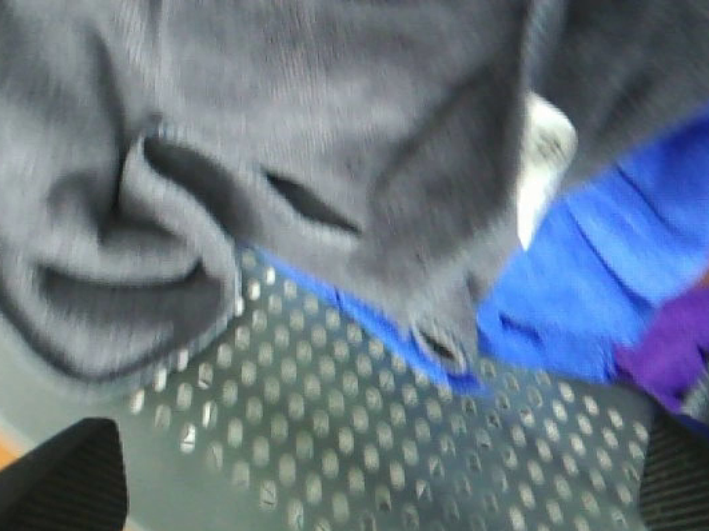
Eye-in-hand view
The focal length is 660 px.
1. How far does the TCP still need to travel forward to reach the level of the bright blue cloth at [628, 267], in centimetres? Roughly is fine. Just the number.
8
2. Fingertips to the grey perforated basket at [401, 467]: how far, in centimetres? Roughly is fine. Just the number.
10
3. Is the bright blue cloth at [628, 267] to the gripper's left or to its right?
right
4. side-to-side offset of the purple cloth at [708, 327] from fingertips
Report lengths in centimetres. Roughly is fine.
11 to the right
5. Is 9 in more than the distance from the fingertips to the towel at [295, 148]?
Yes
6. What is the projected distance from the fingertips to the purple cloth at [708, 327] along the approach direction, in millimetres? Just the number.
106
